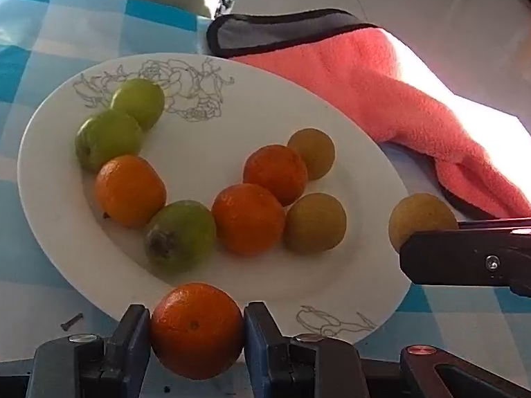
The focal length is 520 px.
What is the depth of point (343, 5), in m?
1.342
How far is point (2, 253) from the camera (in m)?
0.208
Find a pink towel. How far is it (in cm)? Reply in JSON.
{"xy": [356, 70], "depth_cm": 35.9}
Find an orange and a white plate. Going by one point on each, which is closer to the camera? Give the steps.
Orange: at (129, 186), depth ~ 21.5 cm
White plate: at (225, 109), depth ~ 30.7 cm
Comparison: 21.5 < 30.7
Answer: orange
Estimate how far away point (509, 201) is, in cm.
29.1
